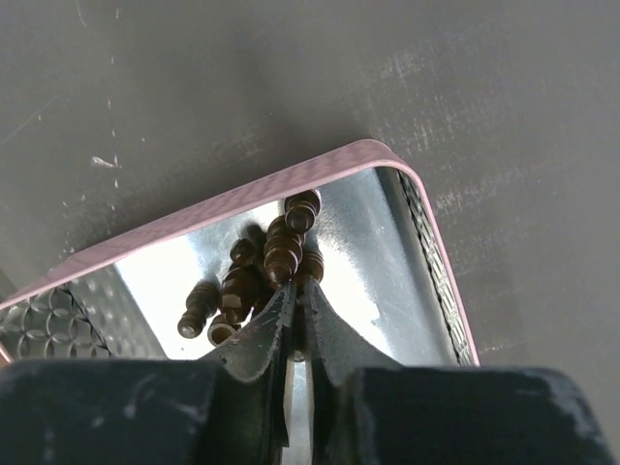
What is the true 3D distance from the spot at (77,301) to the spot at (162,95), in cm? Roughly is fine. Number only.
11
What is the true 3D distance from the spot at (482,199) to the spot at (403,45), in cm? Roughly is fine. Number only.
8
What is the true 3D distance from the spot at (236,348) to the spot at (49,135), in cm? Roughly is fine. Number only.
15
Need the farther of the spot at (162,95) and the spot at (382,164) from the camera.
spot at (162,95)
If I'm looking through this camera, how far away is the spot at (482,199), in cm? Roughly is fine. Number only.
17
